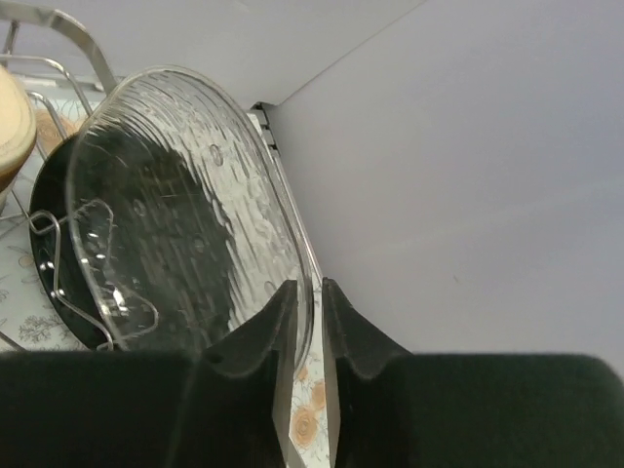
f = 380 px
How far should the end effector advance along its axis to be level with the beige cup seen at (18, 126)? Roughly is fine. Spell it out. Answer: Seven centimetres
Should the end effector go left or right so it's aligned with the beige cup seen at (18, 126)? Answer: Left
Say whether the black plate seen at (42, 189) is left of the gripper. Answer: Yep
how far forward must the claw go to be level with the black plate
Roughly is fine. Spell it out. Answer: Eight centimetres
